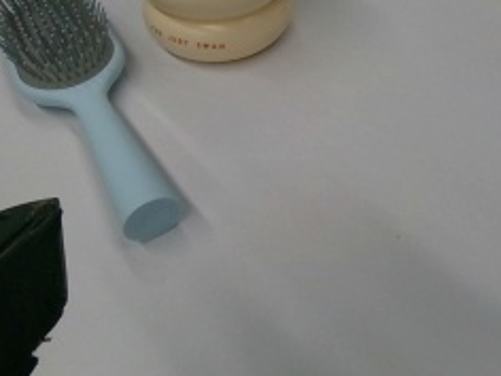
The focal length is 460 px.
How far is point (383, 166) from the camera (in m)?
0.252
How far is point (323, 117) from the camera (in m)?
0.276
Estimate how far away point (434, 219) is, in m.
0.230
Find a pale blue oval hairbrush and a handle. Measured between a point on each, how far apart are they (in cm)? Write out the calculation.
Pale blue oval hairbrush: at (54, 37), depth ≈ 28.8 cm
Handle: at (145, 198), depth ≈ 21.3 cm
Difference across the image ≈ 12.2 cm
Depth difference = 28.8 - 21.3 = 7.5 cm
Straight-line distance = √(difference across the image² + depth difference²) = √(12.2² + 7.5²) = 14.3 cm
